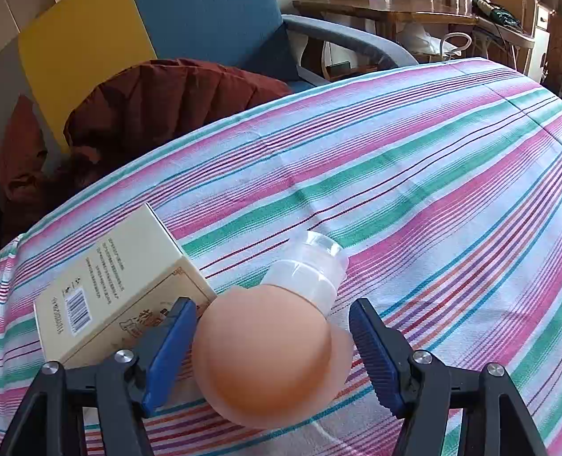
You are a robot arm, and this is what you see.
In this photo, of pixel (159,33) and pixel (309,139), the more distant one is pixel (159,33).
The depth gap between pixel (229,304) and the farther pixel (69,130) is 21.2 cm.
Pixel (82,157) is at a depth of 35.9 cm.
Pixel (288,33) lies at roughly 66.1 cm from the camera.
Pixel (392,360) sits 7.2 cm from the camera.
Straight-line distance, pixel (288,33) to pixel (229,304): 82.5 cm.
